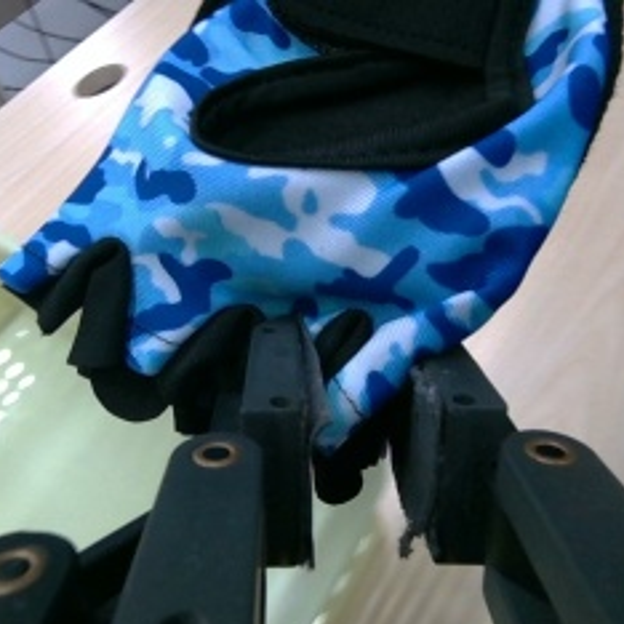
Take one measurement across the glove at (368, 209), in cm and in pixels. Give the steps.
Physical size ≈ 6.6 cm
Edges: (165, 53), (497, 309)
Apparent size = sqrt((497 - 165)^2 + (309 - 53)^2) = 419 px
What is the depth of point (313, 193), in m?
0.083
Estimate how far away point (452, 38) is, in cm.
8.6
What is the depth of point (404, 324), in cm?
8.9
